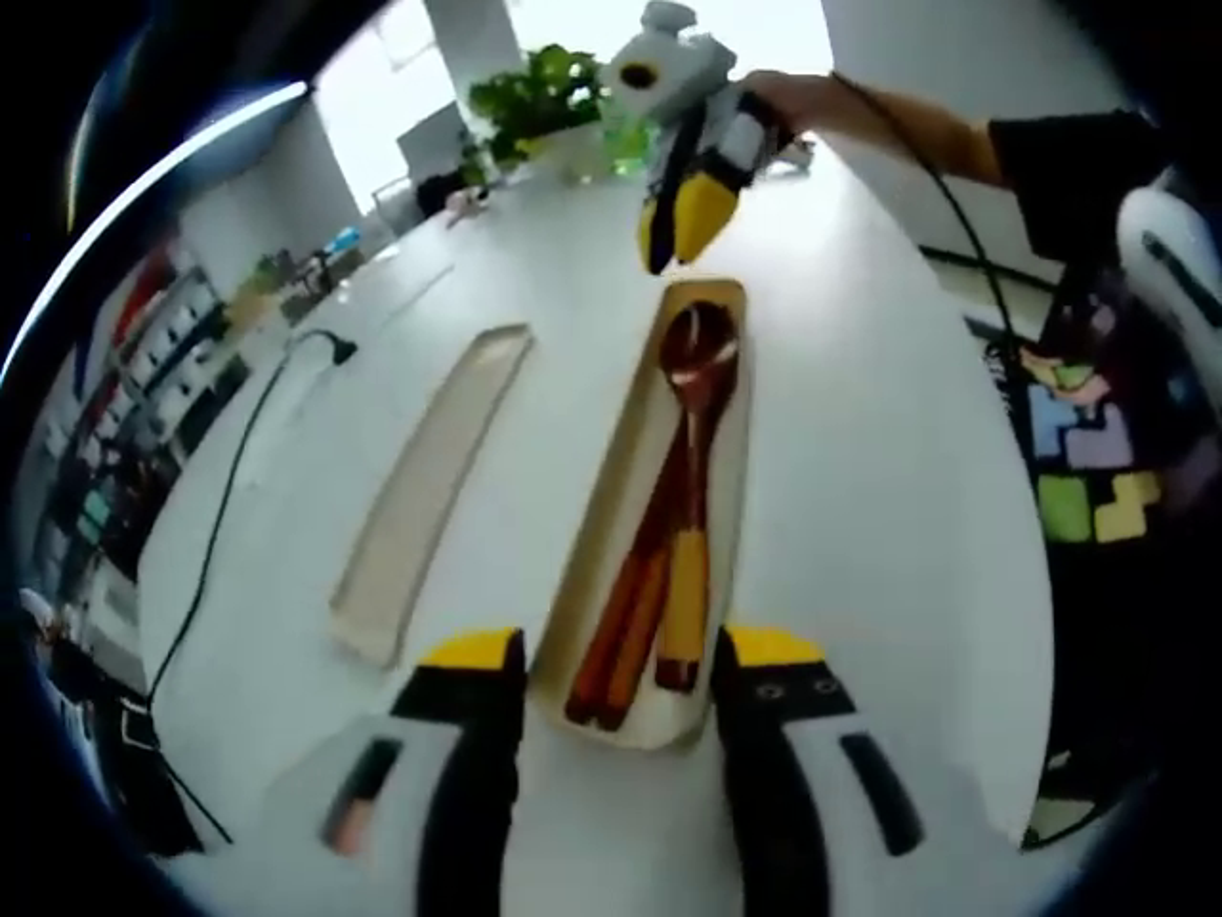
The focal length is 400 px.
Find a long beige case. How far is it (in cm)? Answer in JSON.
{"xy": [663, 717], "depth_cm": 10.8}
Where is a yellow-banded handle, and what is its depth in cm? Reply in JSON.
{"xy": [684, 616], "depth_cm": 12.3}
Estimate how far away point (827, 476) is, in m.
0.150
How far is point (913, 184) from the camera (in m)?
1.355
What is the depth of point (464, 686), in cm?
7.4
